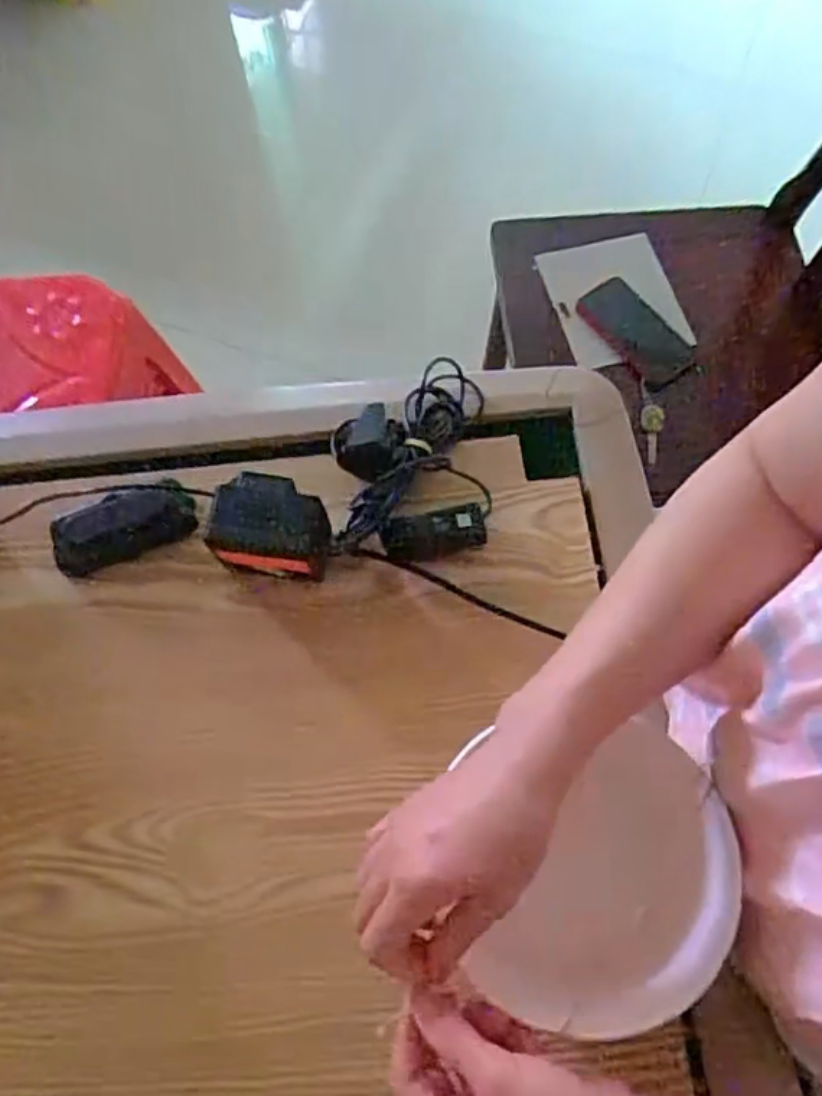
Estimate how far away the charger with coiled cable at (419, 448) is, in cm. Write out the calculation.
Endpoints: (435, 358), (435, 559)
Real size ≈ 15.9 cm
Size in the image = 559 − 358 = 201 px
Focal length ≈ 830 px
Distance from the camera = focal length × real size / size in the image = 830 × 15.9 / 201 = 65.7 cm
